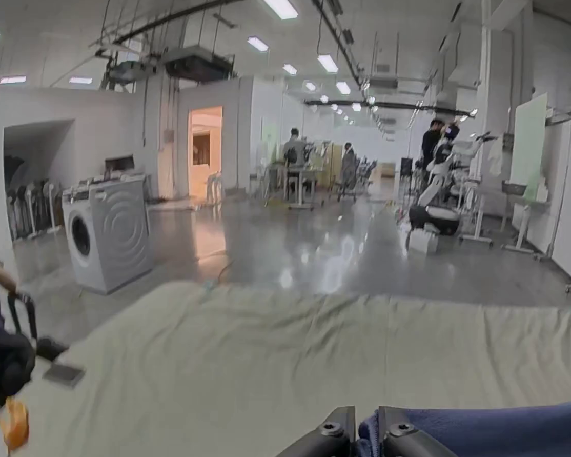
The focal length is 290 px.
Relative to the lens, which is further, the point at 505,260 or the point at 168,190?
the point at 168,190

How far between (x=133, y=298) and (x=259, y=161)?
18.430 ft

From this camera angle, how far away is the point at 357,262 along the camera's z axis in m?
2.70

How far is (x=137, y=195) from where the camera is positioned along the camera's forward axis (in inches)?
94.26

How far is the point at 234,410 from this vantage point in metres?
0.49

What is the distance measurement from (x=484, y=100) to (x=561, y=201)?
10.850ft

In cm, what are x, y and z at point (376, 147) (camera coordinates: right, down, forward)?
(216.1, -207.3, 695.2)

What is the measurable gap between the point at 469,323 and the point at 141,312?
1.06m

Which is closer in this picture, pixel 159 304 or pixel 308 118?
pixel 159 304

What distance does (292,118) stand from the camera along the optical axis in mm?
7469

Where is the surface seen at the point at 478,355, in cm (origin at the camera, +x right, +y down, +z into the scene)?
(46.5, 30.6, 55.5)

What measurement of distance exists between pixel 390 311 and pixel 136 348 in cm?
75.3

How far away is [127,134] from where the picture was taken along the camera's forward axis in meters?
6.83

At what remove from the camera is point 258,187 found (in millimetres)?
7068

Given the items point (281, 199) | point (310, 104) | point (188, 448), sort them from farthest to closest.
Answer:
point (310, 104), point (281, 199), point (188, 448)

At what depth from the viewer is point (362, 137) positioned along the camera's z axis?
7.01 meters

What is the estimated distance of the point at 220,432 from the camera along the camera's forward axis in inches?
17.23

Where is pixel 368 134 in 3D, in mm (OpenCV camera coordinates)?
(1957, -2410, 6966)

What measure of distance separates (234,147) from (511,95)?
245.07 inches

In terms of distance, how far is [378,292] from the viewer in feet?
6.69

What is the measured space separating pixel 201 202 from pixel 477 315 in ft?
20.60

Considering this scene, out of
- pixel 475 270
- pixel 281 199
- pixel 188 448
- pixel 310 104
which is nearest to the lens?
pixel 188 448
